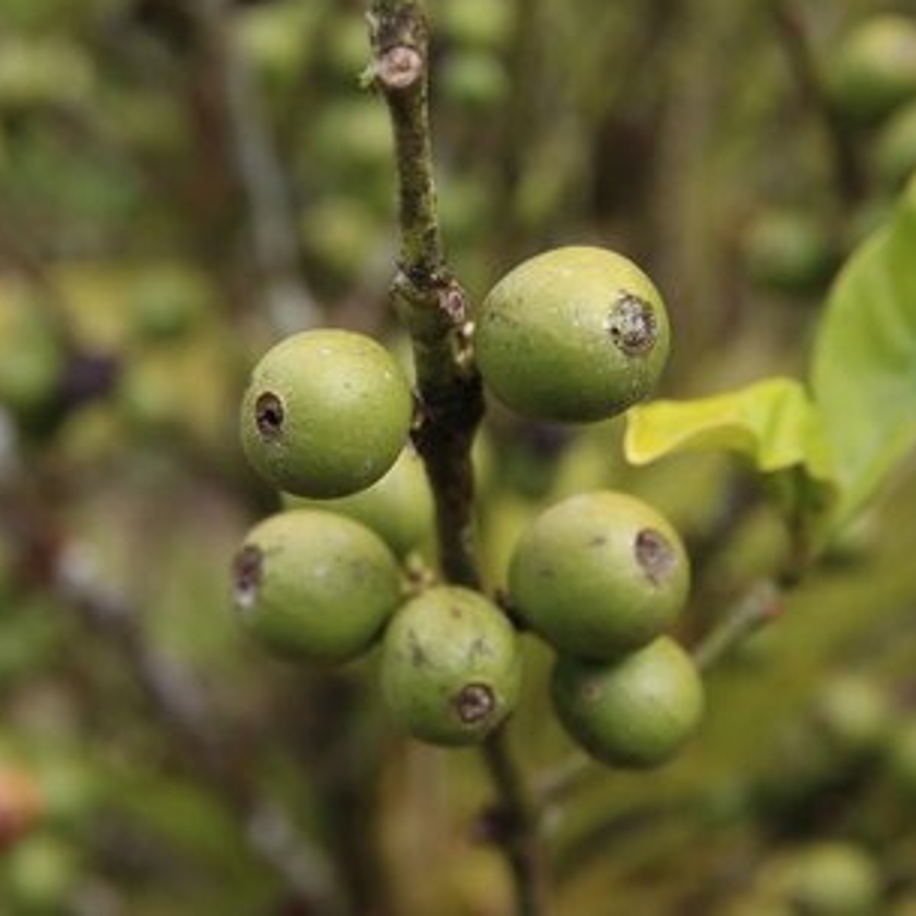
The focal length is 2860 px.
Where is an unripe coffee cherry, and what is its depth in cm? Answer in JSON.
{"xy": [574, 335], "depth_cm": 19.1}
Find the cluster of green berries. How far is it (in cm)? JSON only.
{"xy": [390, 507], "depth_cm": 22.0}
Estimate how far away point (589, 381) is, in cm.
19.3
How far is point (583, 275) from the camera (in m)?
0.19
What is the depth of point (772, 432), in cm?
23.0
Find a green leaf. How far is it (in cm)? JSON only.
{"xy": [911, 314], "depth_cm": 23.2}
